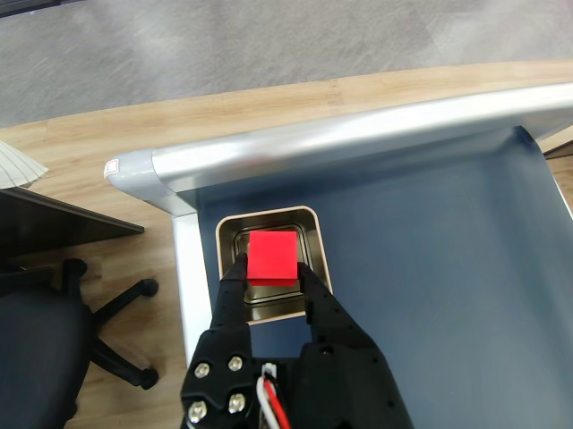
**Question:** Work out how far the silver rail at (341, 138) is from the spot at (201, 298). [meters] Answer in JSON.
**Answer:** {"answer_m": 0.210}

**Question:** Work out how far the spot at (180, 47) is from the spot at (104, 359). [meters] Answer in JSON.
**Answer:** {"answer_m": 1.678}

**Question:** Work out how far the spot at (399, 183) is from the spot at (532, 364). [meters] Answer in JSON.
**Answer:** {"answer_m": 0.236}

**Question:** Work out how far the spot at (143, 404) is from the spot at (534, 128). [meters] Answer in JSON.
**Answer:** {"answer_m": 1.412}

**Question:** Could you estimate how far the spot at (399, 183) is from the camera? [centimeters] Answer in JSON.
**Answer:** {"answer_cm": 27.6}

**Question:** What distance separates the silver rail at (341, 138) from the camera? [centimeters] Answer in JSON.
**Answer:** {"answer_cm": 19.0}

